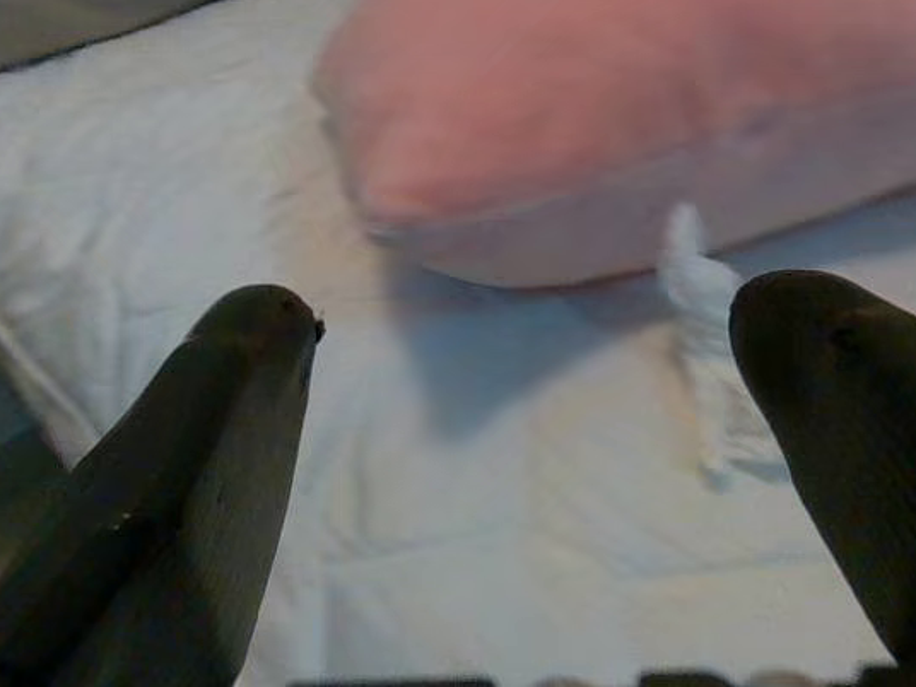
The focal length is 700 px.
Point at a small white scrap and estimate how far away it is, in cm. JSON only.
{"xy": [699, 286], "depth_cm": 26.6}
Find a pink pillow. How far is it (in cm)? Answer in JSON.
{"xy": [775, 53], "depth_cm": 25.1}
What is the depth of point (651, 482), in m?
0.256
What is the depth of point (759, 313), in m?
0.098
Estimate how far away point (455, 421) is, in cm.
28.5
